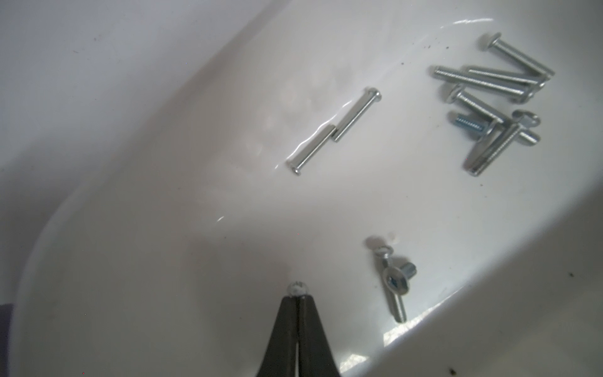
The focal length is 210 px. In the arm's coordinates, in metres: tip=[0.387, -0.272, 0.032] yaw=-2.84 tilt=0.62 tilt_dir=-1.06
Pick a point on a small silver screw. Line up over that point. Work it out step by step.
Small silver screw: pixel (526, 119)
Where the gripper would land: (302, 290)
Error right in the image: about 0.111 m
Error up in the image: about 0.080 m
Image right, in the arm's axes = (cos(yaw), sin(yaw)) = (cos(-2.84), sin(-2.84)) = (-0.955, -0.297)
Image up, in the arm's axes = (-sin(yaw), cos(yaw)) = (0.297, -0.955)
Move = error right * image right + error up * image up = 0.111 * (-0.955, -0.297) + 0.080 * (0.297, -0.955) = (-0.082, -0.109) m
Goal = tip + move = (0.387, -0.272) + (-0.082, -0.109) = (0.305, -0.381) m
Length of the move = sqrt((-0.082)^2 + (-0.109)^2) = 0.136 m
Lined up to begin with (within 0.02 m)? 0.136 >= 0.02, so no
